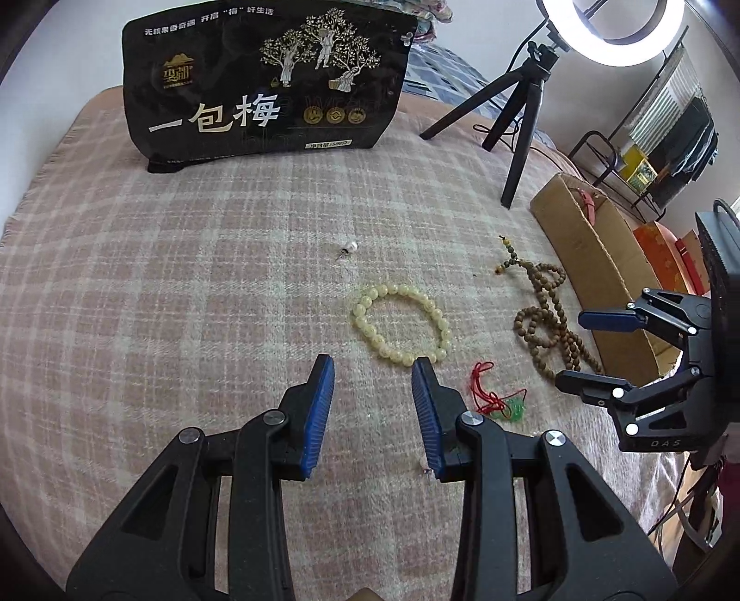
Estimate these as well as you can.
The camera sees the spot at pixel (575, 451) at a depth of 55 mm.
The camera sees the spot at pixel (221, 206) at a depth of 183 mm.
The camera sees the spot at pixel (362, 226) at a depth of 210 mm.
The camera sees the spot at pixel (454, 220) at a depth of 245 mm.
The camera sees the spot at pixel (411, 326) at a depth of 181 mm.
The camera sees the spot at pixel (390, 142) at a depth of 285 mm.
